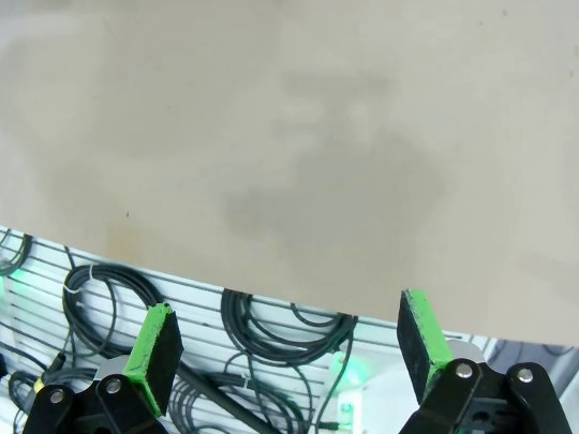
Checking: how far is the tan tabletop located at <283, 113> from my camera right now (cm)? Roughly is fine.
30 cm
Which is the more faraway one, the spot at <240, 55> or the spot at <20, 217>?
the spot at <20, 217>
how far away is the spot at <246, 146> from the camera in this shot
Report lengths in cm. Roughly is fine.
32 cm
Work out how far the spot at <147, 54> is from the camera's viewpoint. Report lengths in cm. Roughly is fine.
30 cm
Is the spot at <301, 274> less than 18 cm from the camera?
no
I'm wondering how far the tan tabletop located at <283, 113> is from the spot at <301, 274>. Report lengths in cm. Roughly is fine.
14 cm
I want to know how far the spot at <543, 62> is from the camera. Report lengths in cm. Roughly is fine.
26 cm
